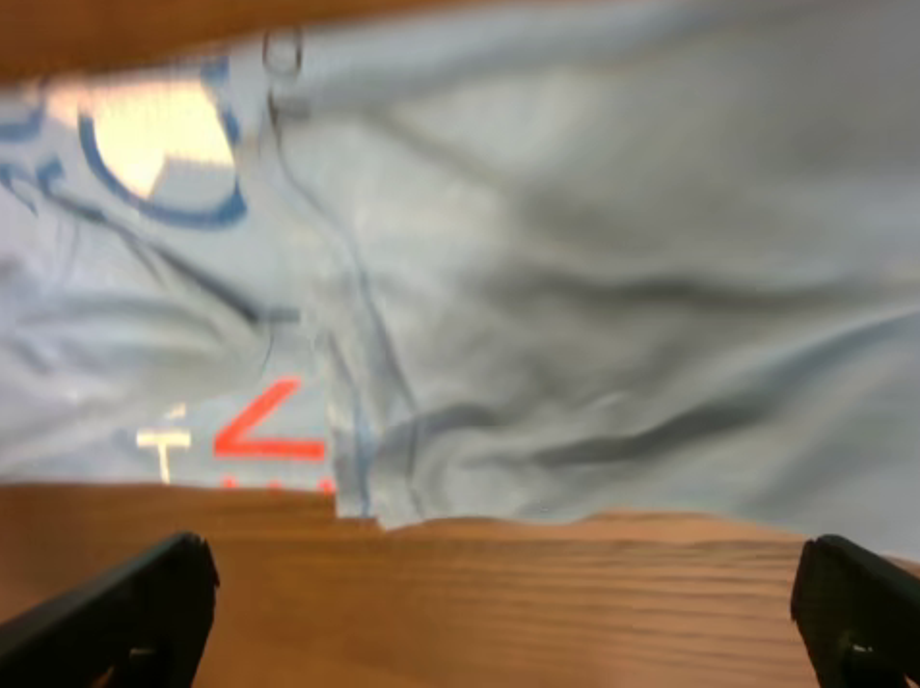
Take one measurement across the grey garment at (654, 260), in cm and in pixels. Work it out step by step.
Physical size ≈ 15.3 cm
Edges: (637, 506), (671, 35)
Size in the image = sqrt((671 - 637)^2 + (506 - 35)^2) = 472 px
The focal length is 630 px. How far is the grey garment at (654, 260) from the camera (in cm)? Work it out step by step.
Distance from the camera = focal length * physical size / size in the image = 630 * 15.3 / 472 = 20.4 cm
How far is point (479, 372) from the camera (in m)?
0.220
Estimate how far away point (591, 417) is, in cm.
21.8
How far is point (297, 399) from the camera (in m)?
0.244
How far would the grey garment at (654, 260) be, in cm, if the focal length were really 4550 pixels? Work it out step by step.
Distance from the camera = focal length * physical size / size in the image = 4550 * 15.3 / 472 = 147.5 cm
